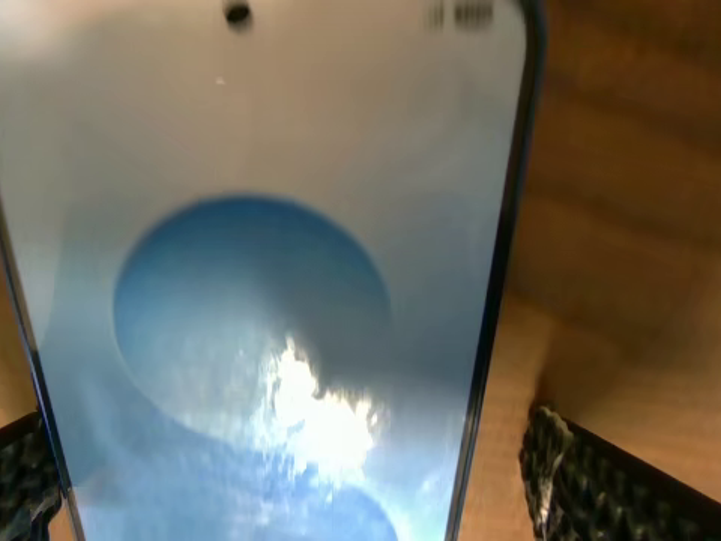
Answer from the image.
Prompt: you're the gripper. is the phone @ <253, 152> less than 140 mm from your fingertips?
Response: Yep

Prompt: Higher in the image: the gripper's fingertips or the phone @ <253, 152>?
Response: The phone @ <253, 152>

